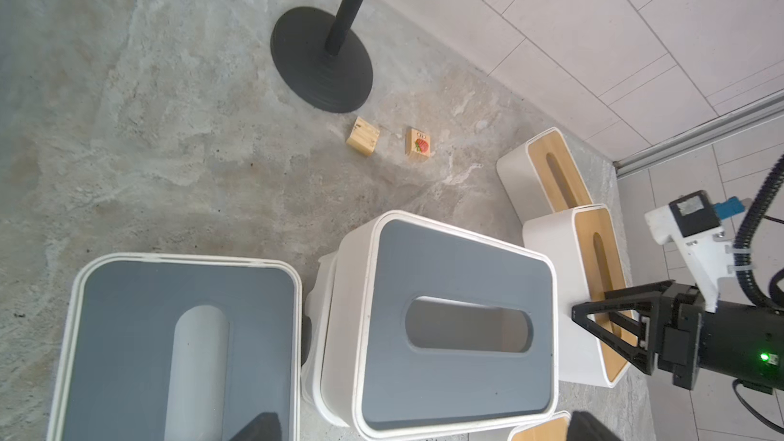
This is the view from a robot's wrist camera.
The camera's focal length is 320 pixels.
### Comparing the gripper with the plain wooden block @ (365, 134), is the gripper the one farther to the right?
yep

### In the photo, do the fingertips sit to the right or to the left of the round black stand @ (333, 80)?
right

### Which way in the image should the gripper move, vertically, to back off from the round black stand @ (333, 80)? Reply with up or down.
down

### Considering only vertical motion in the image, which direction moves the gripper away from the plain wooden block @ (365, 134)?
down

